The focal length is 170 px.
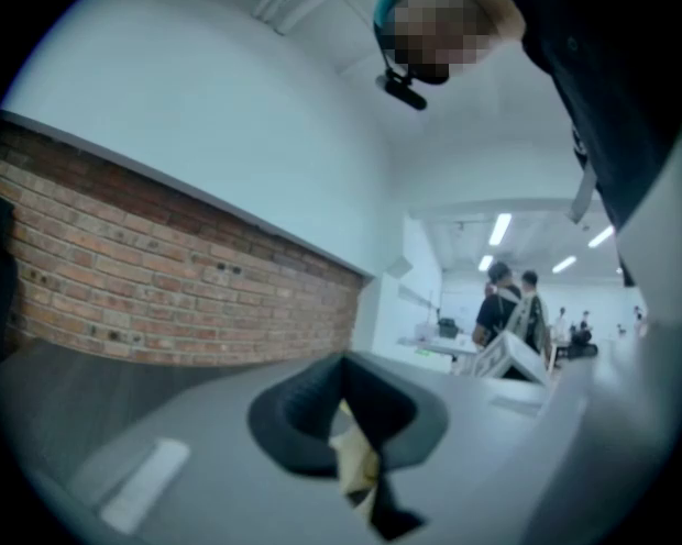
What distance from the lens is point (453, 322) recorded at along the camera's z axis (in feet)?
9.30

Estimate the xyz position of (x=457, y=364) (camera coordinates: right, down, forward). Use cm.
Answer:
(239.5, 191.0, 276.2)

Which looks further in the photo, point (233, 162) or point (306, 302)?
point (306, 302)

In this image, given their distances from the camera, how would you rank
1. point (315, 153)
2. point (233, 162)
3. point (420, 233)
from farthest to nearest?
1. point (420, 233)
2. point (315, 153)
3. point (233, 162)

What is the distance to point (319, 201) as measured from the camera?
2.769 ft

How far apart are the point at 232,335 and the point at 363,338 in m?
1.00

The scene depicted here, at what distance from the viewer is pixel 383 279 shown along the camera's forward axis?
4.471ft

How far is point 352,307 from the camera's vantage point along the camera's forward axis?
135.5 centimetres

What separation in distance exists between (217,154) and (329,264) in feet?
2.81

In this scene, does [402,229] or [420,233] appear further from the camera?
[420,233]

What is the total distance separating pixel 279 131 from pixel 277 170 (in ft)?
0.72

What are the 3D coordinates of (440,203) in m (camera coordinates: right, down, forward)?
(0.878, -0.605, 1.267)

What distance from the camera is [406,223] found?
1.39 metres

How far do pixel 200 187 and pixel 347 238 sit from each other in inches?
32.03

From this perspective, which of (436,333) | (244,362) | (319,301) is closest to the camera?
(244,362)

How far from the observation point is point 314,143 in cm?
78.1

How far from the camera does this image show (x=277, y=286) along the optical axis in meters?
0.81

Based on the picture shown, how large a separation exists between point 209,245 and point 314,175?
2.020ft

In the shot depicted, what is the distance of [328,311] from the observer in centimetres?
112.2

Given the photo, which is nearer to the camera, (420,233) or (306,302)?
(306,302)

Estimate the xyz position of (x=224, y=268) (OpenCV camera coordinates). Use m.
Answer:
(-0.484, -0.015, 0.607)

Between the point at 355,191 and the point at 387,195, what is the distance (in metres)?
0.62

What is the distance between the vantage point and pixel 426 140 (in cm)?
144.9
